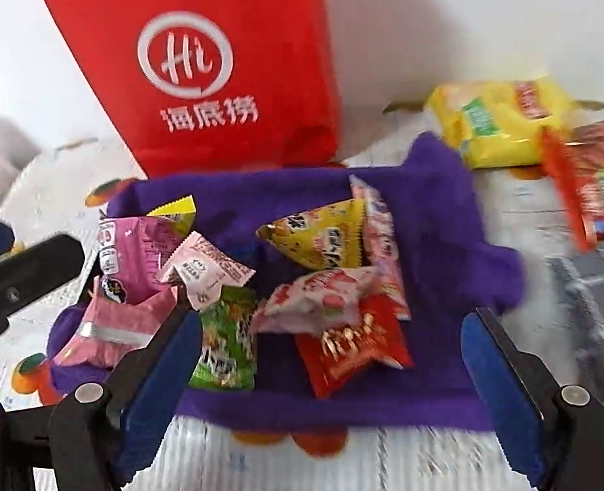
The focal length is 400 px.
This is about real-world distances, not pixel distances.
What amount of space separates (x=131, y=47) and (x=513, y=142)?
1.188ft

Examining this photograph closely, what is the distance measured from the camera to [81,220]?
430mm

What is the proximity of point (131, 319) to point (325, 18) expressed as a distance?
31.8 centimetres

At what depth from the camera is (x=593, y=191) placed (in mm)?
279

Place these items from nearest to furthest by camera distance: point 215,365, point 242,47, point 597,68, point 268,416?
1. point 268,416
2. point 215,365
3. point 242,47
4. point 597,68

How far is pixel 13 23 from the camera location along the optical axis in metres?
0.375

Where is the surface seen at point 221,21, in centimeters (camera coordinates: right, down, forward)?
(-6.5, -17.0, 27.2)

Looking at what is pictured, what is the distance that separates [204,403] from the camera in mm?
249

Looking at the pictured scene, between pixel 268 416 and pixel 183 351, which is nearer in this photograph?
pixel 183 351

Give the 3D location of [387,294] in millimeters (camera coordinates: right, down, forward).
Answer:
(61, 36, 284)

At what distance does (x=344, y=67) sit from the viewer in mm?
431

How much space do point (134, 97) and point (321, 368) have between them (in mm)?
288

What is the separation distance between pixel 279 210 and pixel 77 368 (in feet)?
0.745

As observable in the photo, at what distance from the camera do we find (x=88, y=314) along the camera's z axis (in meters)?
0.264

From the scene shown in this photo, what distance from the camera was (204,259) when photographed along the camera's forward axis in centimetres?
30.4

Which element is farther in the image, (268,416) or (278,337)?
(278,337)

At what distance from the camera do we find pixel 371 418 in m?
0.234
